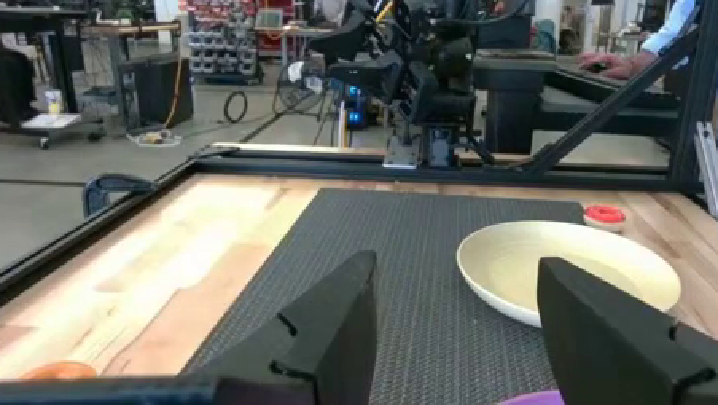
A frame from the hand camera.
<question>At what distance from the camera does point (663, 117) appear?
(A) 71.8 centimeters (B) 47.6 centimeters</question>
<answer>A</answer>
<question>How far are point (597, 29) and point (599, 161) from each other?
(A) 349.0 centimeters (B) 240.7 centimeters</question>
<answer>A</answer>
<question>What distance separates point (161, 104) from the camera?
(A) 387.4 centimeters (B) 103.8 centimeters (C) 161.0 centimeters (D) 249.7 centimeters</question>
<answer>A</answer>
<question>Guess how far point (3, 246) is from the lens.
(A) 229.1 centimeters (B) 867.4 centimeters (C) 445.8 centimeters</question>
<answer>A</answer>
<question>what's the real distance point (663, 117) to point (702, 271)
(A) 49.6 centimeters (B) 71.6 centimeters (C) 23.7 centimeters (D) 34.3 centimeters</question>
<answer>D</answer>
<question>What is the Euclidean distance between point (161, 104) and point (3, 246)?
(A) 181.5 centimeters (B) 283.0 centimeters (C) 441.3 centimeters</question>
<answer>A</answer>
